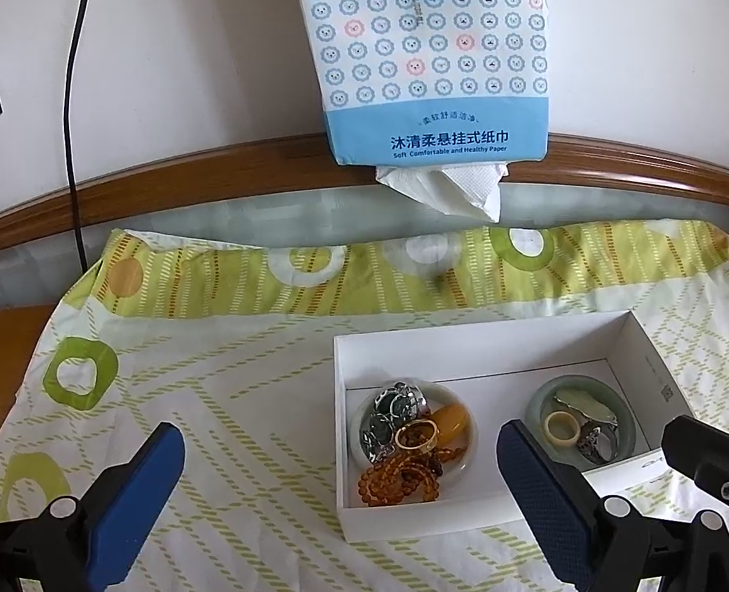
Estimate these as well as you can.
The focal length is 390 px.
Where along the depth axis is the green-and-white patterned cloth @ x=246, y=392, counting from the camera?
Roughly 0.222 meters from the viewpoint.
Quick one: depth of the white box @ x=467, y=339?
Roughly 0.204 meters from the viewpoint.
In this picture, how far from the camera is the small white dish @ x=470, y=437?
I'd estimate 0.186 meters.
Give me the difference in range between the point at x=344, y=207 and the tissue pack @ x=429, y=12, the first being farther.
I'd say 0.152 meters.
